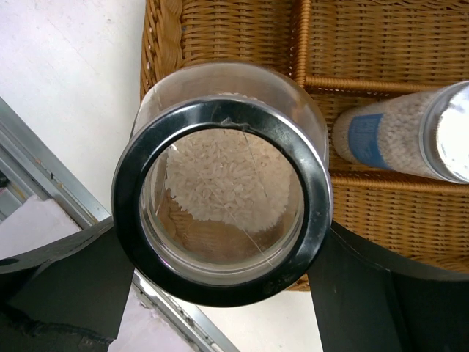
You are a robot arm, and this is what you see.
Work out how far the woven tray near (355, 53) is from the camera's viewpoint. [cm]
29.1 cm.
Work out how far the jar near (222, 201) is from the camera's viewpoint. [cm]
11.0 cm.
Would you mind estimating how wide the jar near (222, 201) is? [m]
0.074 m.
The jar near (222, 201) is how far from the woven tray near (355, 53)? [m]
0.262 m.
